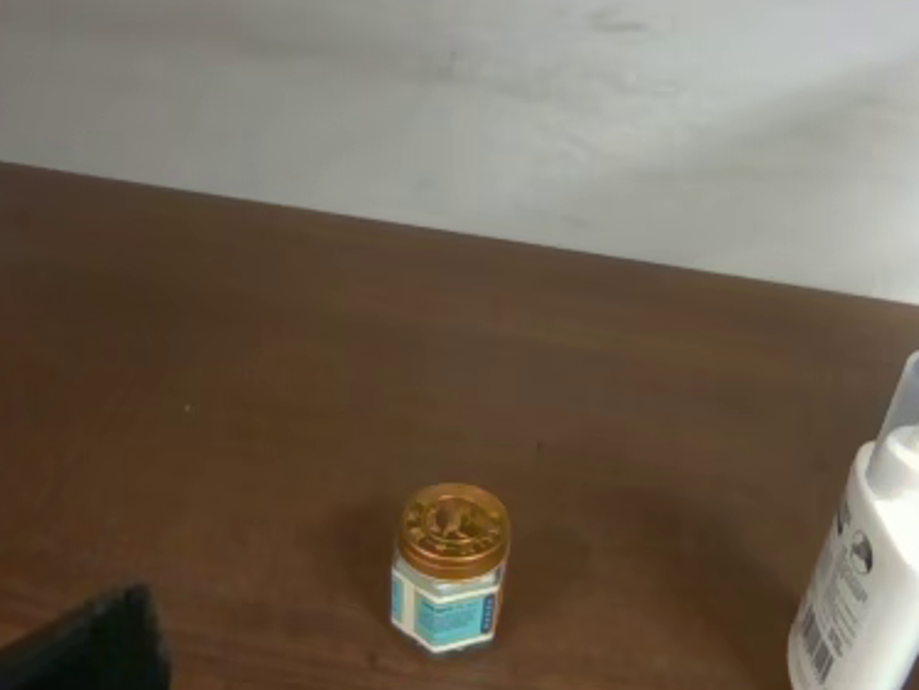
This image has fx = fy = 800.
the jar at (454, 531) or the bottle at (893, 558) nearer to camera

bottle

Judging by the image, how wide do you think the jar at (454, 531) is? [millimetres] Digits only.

38

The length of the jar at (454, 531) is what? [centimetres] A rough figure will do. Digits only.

6

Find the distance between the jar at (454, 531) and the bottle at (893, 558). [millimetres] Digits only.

140

